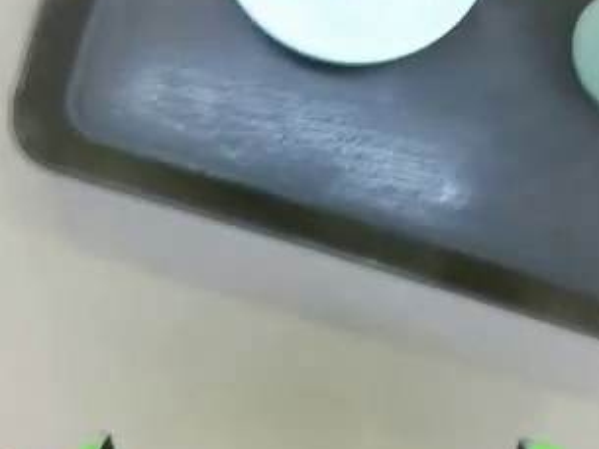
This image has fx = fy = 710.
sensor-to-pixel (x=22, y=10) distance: 335 millimetres
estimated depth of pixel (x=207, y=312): 346 millimetres
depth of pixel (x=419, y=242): 338 millimetres
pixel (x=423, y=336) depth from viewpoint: 348 millimetres
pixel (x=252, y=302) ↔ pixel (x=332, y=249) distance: 53 millimetres
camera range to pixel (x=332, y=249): 320 millimetres
